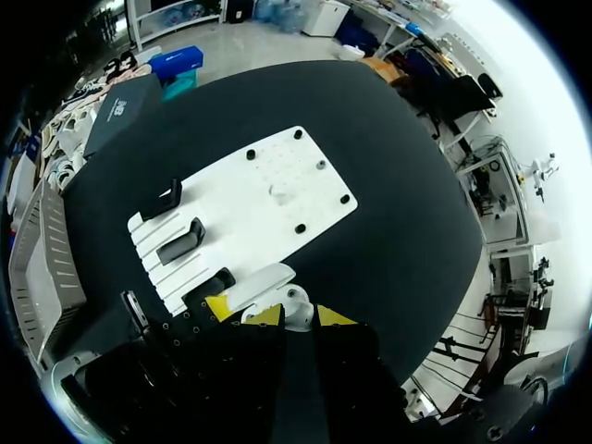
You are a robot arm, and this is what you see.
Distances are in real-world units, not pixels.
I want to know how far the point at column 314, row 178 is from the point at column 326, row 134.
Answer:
98 millimeters
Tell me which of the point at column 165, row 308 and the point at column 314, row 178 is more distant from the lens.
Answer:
the point at column 314, row 178
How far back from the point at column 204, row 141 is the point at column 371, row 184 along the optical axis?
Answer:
60 millimeters
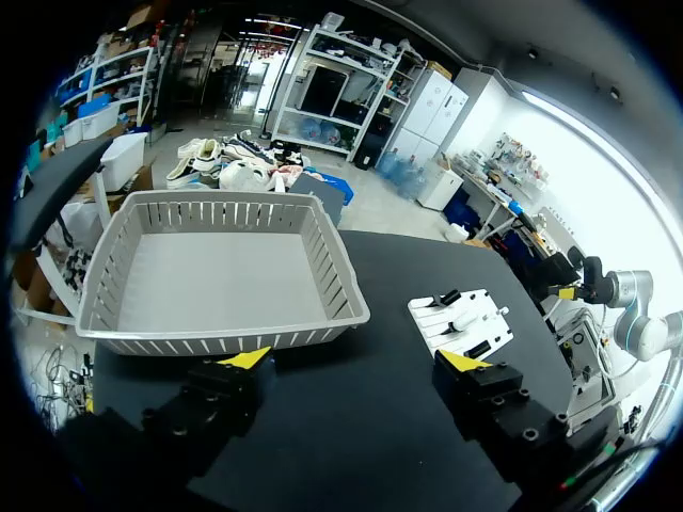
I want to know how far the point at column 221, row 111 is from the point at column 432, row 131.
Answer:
3585 millimeters
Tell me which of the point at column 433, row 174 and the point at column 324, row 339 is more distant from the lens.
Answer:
the point at column 433, row 174
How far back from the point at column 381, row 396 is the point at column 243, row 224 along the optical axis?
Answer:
86 millimeters
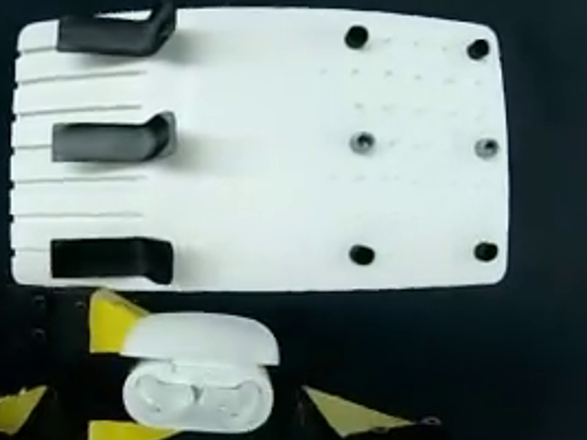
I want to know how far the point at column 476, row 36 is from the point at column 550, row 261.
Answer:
153 millimeters
